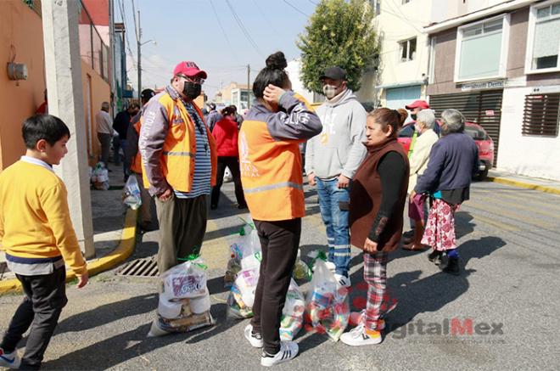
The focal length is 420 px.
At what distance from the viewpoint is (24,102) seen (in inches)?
249

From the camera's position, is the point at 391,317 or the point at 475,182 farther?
the point at 475,182

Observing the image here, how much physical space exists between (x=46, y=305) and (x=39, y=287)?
12 centimetres

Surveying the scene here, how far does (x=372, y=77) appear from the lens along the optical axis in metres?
24.3

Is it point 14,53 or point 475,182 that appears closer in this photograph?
point 14,53

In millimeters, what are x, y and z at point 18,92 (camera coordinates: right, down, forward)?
(-3767, -1331, 6035)

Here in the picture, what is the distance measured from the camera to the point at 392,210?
2916mm

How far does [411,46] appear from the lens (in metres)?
21.2

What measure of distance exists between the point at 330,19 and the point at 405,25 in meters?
4.04

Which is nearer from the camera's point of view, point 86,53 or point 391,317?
point 391,317

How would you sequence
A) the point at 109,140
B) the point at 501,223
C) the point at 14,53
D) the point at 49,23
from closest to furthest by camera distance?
1. the point at 49,23
2. the point at 14,53
3. the point at 501,223
4. the point at 109,140

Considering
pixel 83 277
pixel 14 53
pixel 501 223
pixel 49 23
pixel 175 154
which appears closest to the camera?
pixel 83 277

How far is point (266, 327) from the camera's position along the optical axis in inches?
110

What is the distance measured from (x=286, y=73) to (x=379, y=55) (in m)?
22.4

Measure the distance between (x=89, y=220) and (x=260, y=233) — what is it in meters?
2.52

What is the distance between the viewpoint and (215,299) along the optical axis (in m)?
3.90

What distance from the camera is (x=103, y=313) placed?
3.54 meters

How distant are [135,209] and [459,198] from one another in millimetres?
4576

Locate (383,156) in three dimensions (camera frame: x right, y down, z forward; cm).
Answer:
(74, -21, 299)

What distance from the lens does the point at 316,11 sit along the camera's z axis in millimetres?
23000

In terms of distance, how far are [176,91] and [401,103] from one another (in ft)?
65.3

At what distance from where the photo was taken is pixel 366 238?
10.1ft

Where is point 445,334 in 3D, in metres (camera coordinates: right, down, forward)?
(1.30, 1.18, 3.31)
